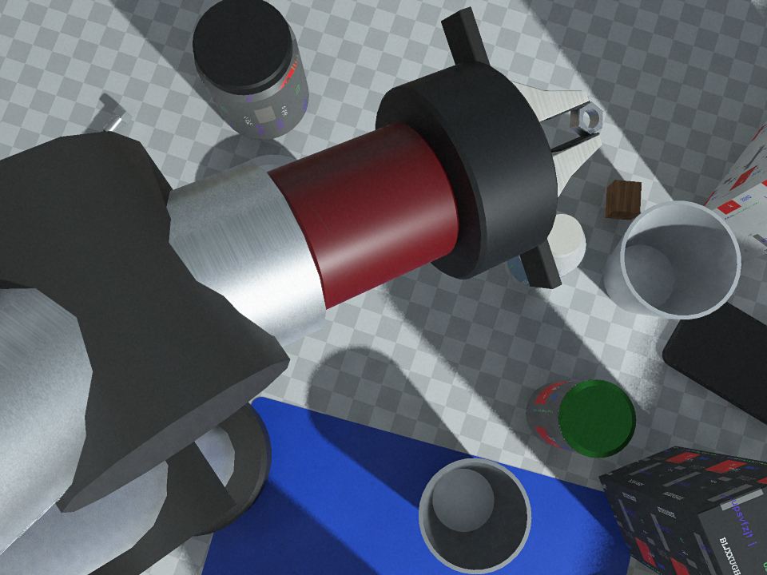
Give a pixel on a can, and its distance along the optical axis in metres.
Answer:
[582,417], 0.533 metres

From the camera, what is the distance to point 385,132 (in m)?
0.306

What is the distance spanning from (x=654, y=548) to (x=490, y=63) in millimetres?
427

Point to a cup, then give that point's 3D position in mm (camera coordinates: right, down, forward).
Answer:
[674,263], at (250, -21, 673)

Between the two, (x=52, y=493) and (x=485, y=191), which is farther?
(x=485, y=191)

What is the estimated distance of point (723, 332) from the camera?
0.666m

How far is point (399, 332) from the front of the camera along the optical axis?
2.214 feet

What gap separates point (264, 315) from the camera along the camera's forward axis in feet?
0.893

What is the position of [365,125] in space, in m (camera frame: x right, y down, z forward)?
(-0.016, -0.144, 0.700)

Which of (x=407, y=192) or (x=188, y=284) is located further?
(x=407, y=192)

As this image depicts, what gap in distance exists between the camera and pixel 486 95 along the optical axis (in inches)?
11.66

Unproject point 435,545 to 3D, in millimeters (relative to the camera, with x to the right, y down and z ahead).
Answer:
(38, 189, 577)

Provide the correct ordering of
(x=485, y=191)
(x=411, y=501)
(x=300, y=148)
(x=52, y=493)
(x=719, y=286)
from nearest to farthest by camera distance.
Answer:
(x=52, y=493) → (x=485, y=191) → (x=719, y=286) → (x=411, y=501) → (x=300, y=148)

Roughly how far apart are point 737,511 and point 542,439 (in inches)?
7.72

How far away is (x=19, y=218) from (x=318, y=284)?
0.321ft

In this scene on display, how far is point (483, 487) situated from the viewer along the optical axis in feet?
2.141

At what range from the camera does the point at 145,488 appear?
40.0 cm

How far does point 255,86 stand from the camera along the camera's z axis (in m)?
0.587

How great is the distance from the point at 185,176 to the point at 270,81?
0.487 feet
